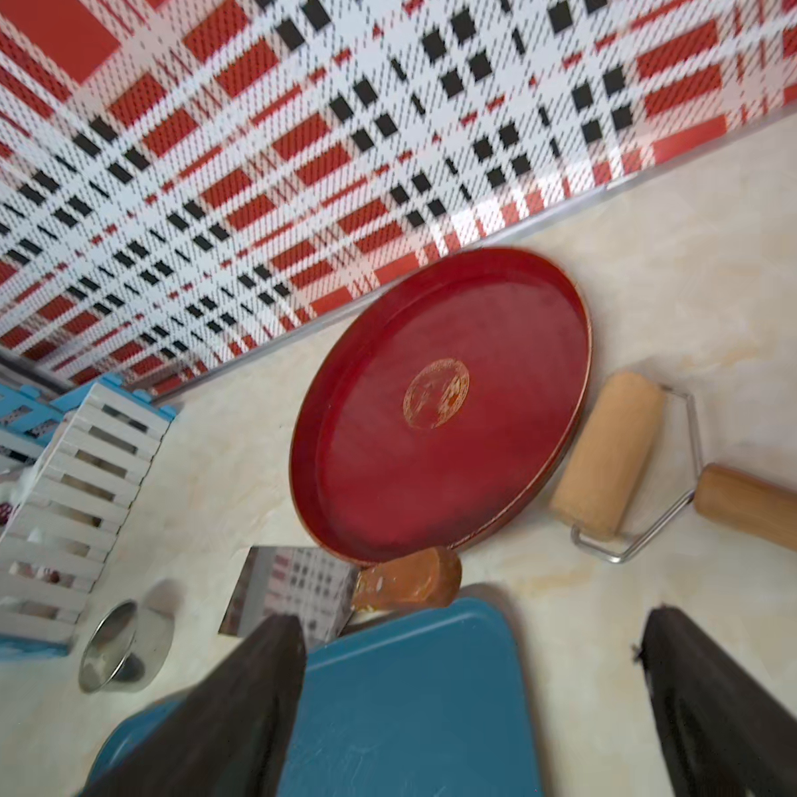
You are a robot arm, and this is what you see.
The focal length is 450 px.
Operator: From the camera's perspective, does the hand sit right or left of the small steel cup?
Robot: Right.
Operator: Would a 8 cm advance along the gripper axis leave the fingertips short of the level of the small steel cup?
Robot: Yes.
Operator: Considering only up and down in the image, which one takes the gripper toward the small steel cup?
Robot: Down.
